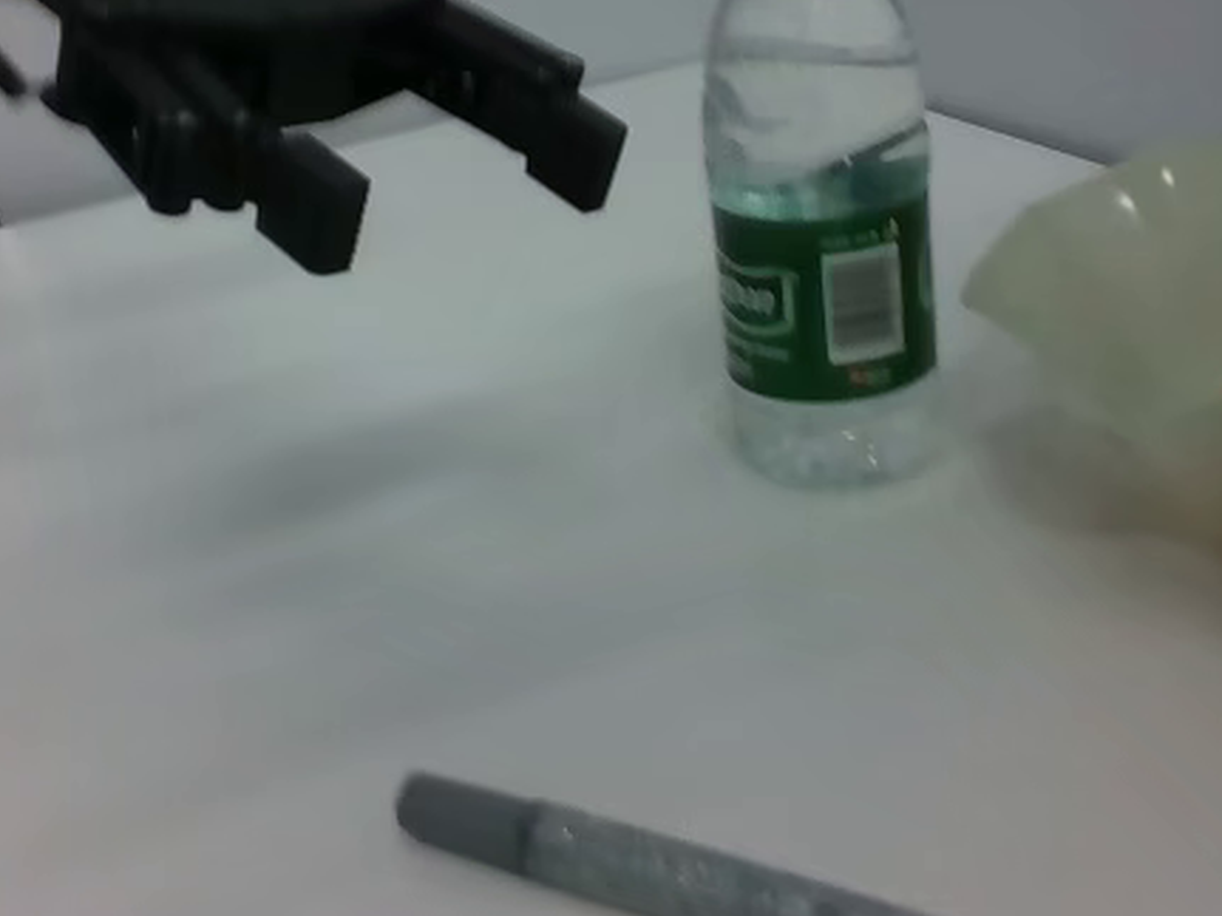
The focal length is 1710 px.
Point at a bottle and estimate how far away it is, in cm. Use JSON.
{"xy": [817, 106], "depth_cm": 43.4}
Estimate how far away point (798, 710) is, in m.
0.383
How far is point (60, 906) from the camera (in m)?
0.352
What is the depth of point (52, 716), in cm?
42.0
